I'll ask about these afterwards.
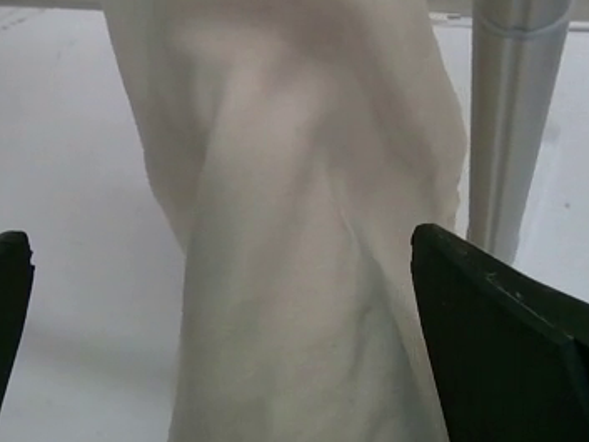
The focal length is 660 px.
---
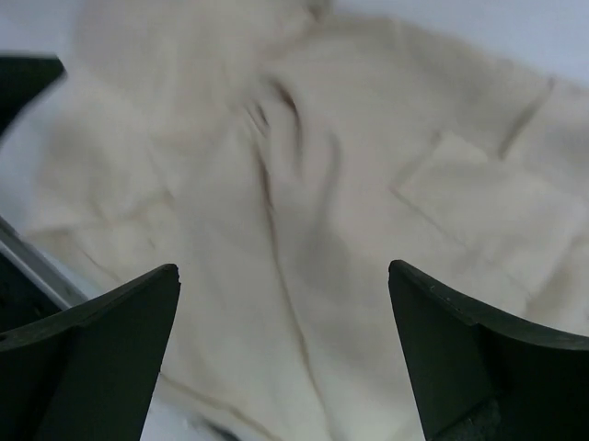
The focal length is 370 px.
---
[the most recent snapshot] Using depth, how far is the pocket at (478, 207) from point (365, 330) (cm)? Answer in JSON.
{"value_cm": 12.8}

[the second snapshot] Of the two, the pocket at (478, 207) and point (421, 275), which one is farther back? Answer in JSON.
{"value": "pocket at (478, 207)"}

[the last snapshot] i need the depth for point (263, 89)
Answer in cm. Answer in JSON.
{"value_cm": 31.0}

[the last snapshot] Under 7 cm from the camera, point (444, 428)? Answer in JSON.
{"value": false}

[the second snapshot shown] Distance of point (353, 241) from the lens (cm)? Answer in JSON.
{"value_cm": 28.9}

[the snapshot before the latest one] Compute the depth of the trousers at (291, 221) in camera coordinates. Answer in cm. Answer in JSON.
{"value_cm": 15.1}

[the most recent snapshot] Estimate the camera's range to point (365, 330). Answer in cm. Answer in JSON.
{"value_cm": 28.8}

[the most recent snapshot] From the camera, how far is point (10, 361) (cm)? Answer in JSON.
{"value_cm": 6.2}

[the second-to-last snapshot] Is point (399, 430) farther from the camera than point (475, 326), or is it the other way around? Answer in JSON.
{"value": "point (399, 430)"}

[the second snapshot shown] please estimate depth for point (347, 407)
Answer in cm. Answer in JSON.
{"value_cm": 28.6}

